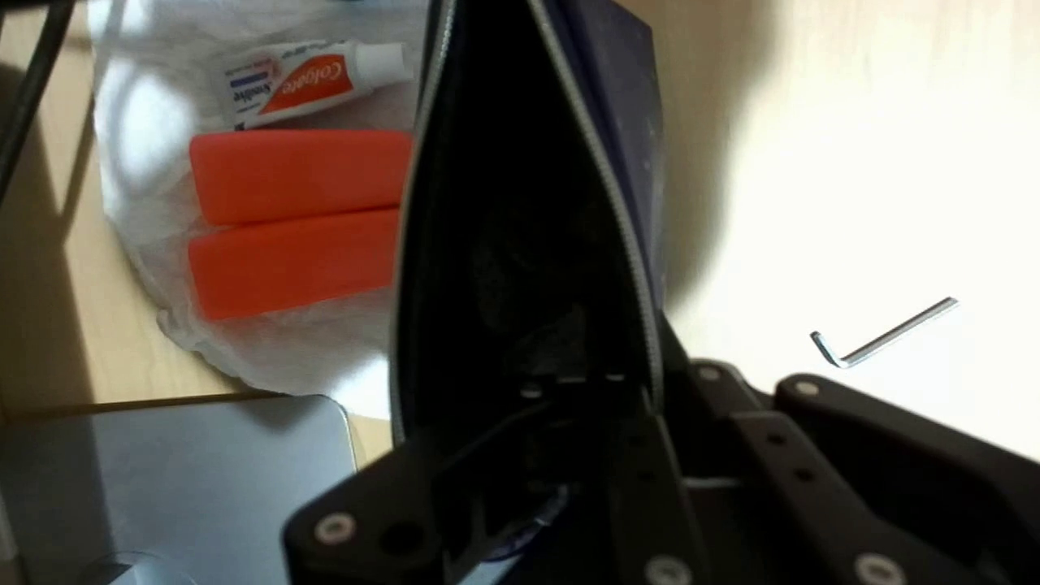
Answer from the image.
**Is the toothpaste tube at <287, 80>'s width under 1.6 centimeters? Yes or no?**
no

